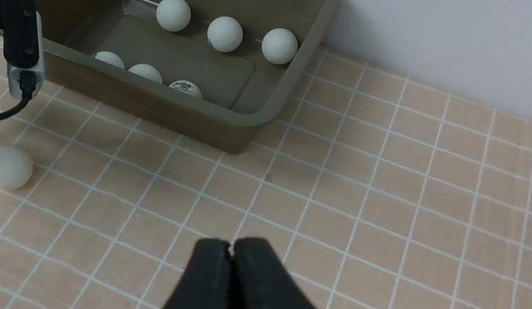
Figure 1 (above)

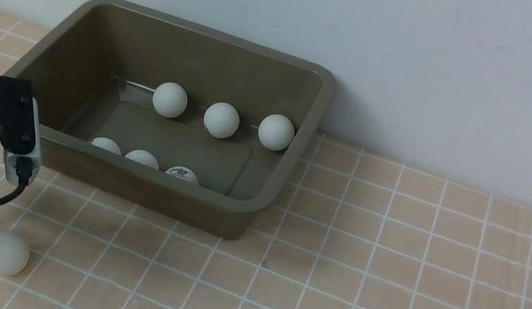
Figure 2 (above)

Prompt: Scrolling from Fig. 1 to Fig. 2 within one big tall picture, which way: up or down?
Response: up

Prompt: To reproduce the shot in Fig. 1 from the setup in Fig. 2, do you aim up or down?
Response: down

